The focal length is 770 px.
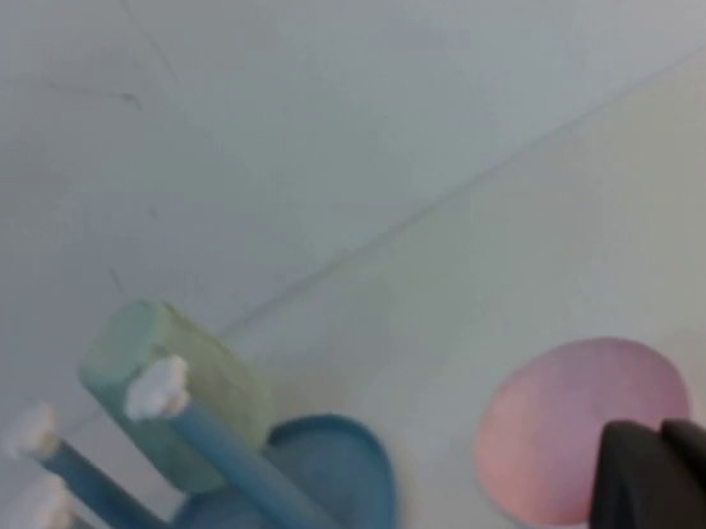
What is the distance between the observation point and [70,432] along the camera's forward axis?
25.30 inches

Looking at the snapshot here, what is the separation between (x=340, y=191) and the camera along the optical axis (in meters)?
0.56

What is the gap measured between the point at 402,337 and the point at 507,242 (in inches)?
3.49

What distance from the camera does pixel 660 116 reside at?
492 mm

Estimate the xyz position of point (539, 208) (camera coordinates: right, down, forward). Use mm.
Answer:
(118, -36, 494)

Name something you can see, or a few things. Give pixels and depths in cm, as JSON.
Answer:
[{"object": "stand", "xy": [323, 485], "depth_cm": 41.1}, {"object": "pink cup", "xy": [563, 420], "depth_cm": 28.2}]

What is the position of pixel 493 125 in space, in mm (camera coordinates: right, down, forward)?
(98, -97, 541)

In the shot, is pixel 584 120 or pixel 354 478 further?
pixel 584 120

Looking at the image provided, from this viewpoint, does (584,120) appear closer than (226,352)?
No

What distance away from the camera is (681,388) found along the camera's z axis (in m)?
0.24

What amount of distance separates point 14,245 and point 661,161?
44.3 centimetres

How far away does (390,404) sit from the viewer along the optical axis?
1.457 feet

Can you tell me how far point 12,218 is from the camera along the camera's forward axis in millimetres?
555

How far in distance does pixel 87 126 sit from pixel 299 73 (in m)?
0.15

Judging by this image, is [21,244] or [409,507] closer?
[409,507]

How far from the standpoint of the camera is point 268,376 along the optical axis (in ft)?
1.74

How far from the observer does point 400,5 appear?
48.6cm

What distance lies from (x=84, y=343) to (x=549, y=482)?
0.45m
